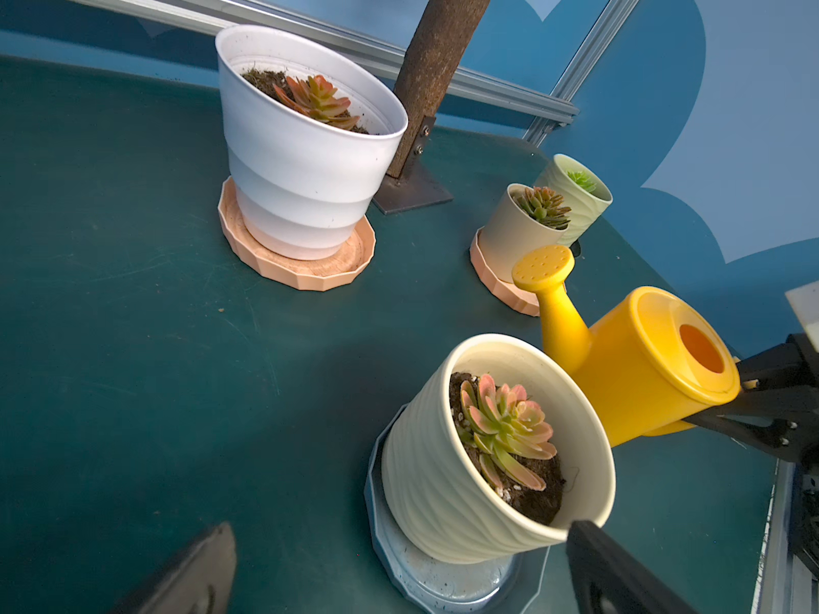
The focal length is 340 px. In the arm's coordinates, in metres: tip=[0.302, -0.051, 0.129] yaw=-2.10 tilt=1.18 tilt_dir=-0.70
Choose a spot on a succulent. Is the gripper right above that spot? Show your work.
Succulent: pixel (504, 425)
Going straight down, the gripper lands at: (313, 564)
Offset right in the image: about 0.075 m
Offset up in the image: about 0.053 m
Image right, in the arm's axes = (cos(yaw), sin(yaw)) = (cos(-2.10), sin(-2.10)) = (-0.505, -0.863)
Image up, in the arm's axes = (-sin(yaw), cos(yaw)) = (0.863, -0.505)
Move = offset right * image right + offset up * image up = 0.075 * (-0.505, -0.863) + 0.053 * (0.863, -0.505) = (0.008, -0.091) m
Goal = tip + move = (0.302, -0.051) + (0.008, -0.091) = (0.310, -0.142) m
Length of the move = sqrt(0.008^2 + (-0.091)^2) = 0.091 m
Lined up (within 0.02 m)? 0.091 >= 0.02, so no
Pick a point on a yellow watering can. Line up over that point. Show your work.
Yellow watering can: pixel (645, 367)
Going straight down, the gripper lands at: (313, 564)
Offset right in the image: about 0.182 m
Offset up in the image: about 0.099 m
Image right, in the arm's axes = (cos(yaw), sin(yaw)) = (cos(-2.10), sin(-2.10)) = (-0.505, -0.863)
Image up, in the arm's axes = (-sin(yaw), cos(yaw)) = (0.863, -0.505)
Move = offset right * image right + offset up * image up = 0.182 * (-0.505, -0.863) + 0.099 * (0.863, -0.505) = (-0.006, -0.207) m
Goal = tip + move = (0.302, -0.051) + (-0.006, -0.207) = (0.296, -0.258) m
Length of the move = sqrt((-0.006)^2 + (-0.207)^2) = 0.207 m
Already lined up (within 0.02 m)? 0.207 >= 0.02, so no
